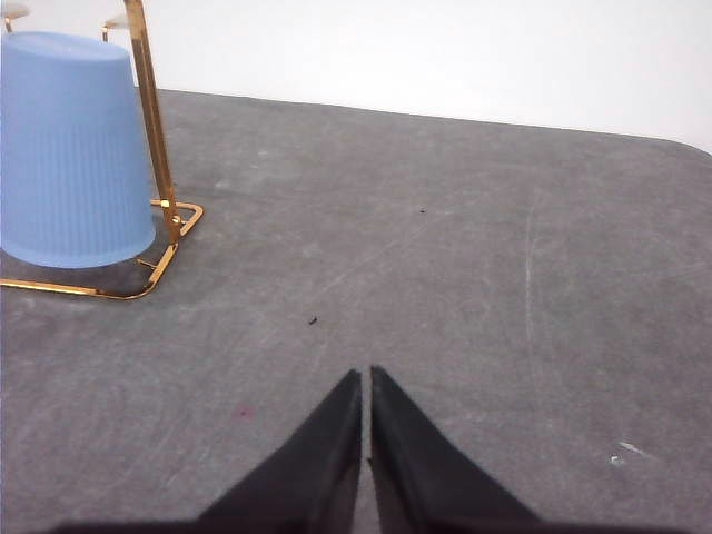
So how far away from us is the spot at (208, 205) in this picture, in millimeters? About 432mm.
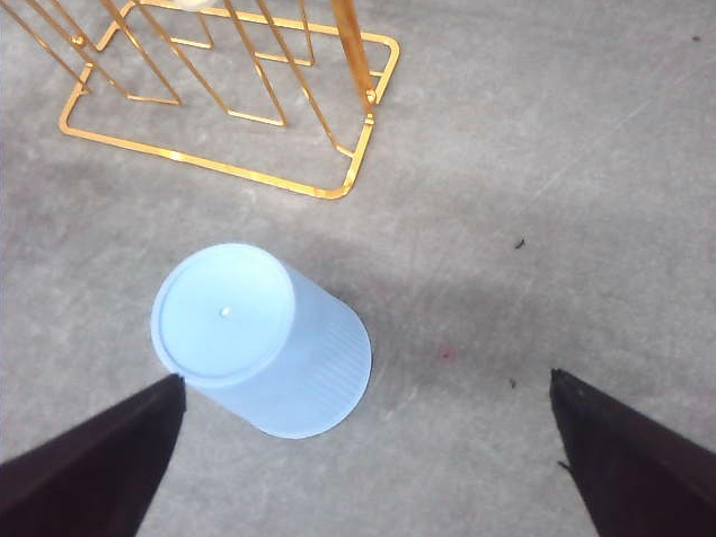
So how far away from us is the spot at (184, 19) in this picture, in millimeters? About 404mm.
